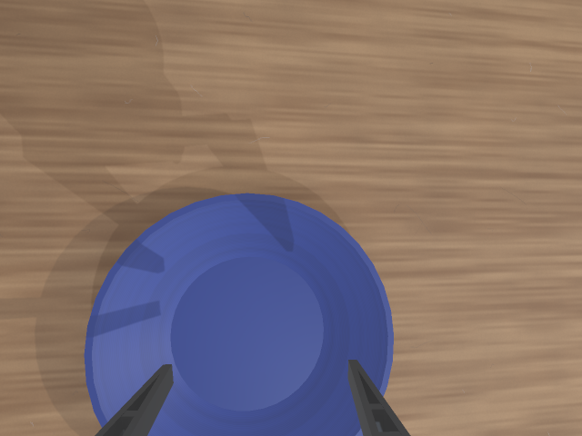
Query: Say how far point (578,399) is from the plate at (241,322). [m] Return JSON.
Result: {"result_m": 0.207}
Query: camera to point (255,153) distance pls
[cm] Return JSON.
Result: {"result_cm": 17.6}
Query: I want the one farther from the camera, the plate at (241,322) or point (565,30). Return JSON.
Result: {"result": "point (565,30)"}
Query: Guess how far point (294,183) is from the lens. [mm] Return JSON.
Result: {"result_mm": 177}
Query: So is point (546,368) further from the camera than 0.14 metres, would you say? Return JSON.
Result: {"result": true}
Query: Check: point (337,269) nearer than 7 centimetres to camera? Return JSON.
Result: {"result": false}
